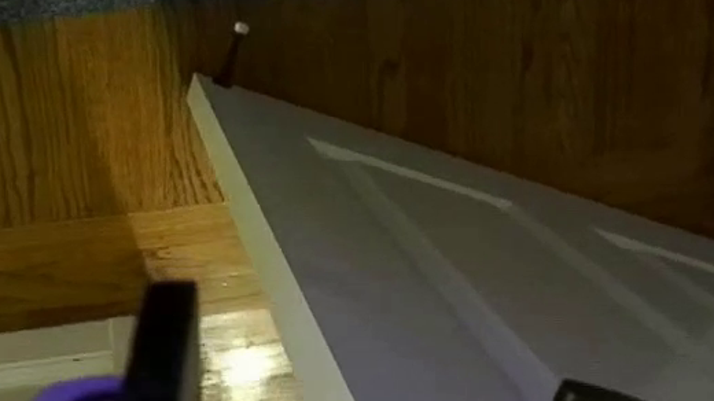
The distance from the camera to the spot at pixel 356,149 is 1.1 m.
Judging by eye, the spot at pixel 489,121 is 1.4 m from the camera.
The depth of the spot at pixel 107,198 is 1.3 m.
Measured from the camera, the spot at pixel 574,125 is 1.4 m away.
Judging by eye, the spot at pixel 342,176 is 0.9 m from the camera.
